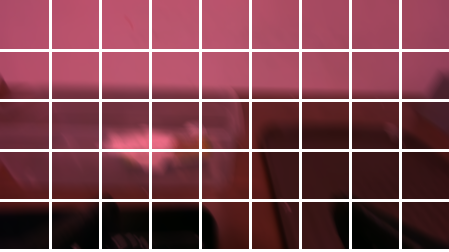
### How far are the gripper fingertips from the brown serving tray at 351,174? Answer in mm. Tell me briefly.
About 324mm from the brown serving tray at 351,174.

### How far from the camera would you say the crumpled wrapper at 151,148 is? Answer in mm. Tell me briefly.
Roughly 269mm from the viewpoint.

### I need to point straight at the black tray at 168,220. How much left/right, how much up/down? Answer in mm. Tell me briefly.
It needs 62mm left and 130mm down.

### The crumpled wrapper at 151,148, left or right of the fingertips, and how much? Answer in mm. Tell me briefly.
About 87mm left, I think.

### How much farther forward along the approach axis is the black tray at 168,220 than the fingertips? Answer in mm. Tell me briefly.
106mm or so.

